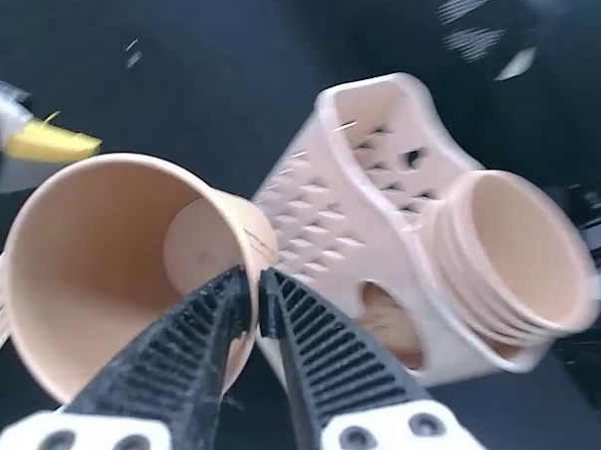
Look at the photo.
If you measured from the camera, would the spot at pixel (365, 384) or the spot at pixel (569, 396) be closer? That would be the spot at pixel (365, 384).
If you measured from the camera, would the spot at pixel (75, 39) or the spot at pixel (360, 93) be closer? That would be the spot at pixel (360, 93).
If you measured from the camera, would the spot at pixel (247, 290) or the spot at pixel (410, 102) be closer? That would be the spot at pixel (247, 290).
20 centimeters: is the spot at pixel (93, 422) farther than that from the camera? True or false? False.
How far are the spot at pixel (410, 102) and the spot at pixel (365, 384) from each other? Somewhere around 18.1 centimeters.
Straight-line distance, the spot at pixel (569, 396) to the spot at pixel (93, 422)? Best guess: 44.7 centimeters.
